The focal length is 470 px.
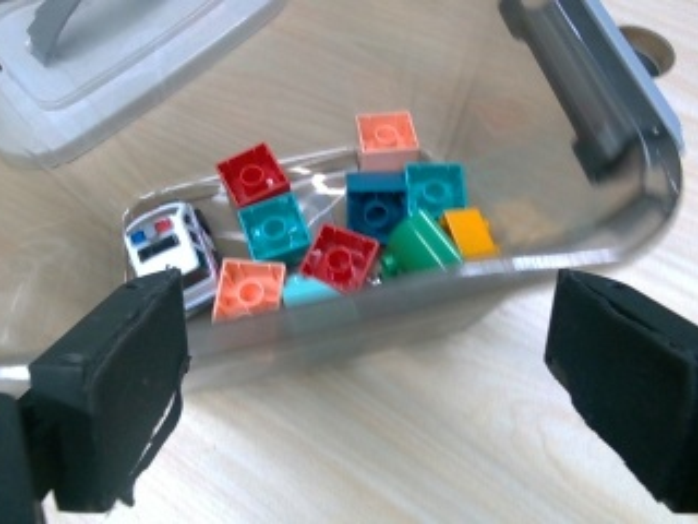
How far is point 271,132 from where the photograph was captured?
303mm

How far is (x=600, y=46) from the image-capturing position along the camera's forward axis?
0.532 ft

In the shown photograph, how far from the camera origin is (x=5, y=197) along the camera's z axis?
28.8 centimetres

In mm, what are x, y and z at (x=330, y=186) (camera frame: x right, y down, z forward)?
(-11, -45, 283)

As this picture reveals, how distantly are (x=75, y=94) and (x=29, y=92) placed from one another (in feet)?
0.11

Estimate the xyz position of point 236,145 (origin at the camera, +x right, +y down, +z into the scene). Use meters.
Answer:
(-0.072, -0.075, 0.300)

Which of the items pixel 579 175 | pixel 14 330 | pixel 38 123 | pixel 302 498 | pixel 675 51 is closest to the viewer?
pixel 579 175

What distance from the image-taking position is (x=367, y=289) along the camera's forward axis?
0.12 metres

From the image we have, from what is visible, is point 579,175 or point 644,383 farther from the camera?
point 579,175

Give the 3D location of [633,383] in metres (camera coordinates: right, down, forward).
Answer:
(0.045, 0.019, 0.076)

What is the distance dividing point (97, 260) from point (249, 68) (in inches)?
6.51

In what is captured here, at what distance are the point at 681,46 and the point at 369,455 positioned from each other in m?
0.34

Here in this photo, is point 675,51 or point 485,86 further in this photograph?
point 675,51

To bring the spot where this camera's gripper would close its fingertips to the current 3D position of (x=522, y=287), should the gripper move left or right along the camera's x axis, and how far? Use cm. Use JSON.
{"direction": "right", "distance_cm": 4.2}

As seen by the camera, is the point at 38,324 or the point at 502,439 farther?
the point at 38,324

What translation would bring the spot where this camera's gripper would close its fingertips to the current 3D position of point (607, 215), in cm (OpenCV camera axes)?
(7.1, -2.2, 2.8)

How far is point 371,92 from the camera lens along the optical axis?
1.035ft

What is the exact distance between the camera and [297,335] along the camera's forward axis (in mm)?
120

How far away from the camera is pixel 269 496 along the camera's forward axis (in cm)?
21.9

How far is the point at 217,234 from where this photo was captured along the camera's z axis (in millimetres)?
271

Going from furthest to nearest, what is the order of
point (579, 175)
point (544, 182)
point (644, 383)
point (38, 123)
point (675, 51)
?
point (675, 51), point (38, 123), point (544, 182), point (579, 175), point (644, 383)

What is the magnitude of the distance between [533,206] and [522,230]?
15 mm

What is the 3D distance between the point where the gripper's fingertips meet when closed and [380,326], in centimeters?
1.5

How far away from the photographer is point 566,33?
16.7cm

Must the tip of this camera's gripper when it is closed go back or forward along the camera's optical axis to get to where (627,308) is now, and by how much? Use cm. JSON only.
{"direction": "back", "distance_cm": 3.3}

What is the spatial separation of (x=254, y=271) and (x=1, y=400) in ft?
0.58

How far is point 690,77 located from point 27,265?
1.419 ft
